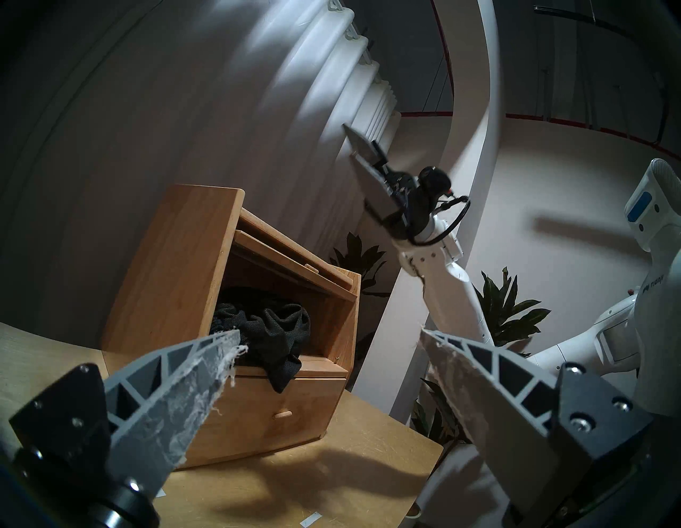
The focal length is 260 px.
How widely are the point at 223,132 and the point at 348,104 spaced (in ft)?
3.348

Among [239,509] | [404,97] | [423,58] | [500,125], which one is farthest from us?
[404,97]

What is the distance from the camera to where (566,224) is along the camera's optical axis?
1527mm

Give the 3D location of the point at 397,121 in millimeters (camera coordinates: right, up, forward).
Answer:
(571, 1292, 2281)

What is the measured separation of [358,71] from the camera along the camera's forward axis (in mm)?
1771

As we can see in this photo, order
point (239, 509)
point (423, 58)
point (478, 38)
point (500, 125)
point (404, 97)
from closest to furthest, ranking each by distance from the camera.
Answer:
point (239, 509) → point (478, 38) → point (500, 125) → point (423, 58) → point (404, 97)

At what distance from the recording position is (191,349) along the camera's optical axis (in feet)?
0.259

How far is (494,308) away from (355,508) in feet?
3.800

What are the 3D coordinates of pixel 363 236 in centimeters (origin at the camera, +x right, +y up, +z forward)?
(23.4, 22.1, 216.6)

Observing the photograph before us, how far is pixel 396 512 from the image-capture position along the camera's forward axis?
0.377m

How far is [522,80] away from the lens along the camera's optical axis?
6.660ft

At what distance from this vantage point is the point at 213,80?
991 millimetres

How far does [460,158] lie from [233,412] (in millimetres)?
1535

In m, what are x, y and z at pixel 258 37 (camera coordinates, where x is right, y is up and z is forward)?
(-0.373, 1.087, 1.083)

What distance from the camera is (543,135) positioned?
1747mm

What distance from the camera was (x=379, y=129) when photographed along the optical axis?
2044mm

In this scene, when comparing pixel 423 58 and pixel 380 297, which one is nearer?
pixel 380 297

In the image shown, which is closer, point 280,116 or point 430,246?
point 430,246

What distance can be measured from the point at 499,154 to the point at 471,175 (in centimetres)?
85.6

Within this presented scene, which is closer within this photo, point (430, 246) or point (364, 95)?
point (430, 246)

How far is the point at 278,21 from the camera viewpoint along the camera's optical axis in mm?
1132

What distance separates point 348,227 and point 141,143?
4.841 feet

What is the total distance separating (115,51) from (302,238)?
1280 mm
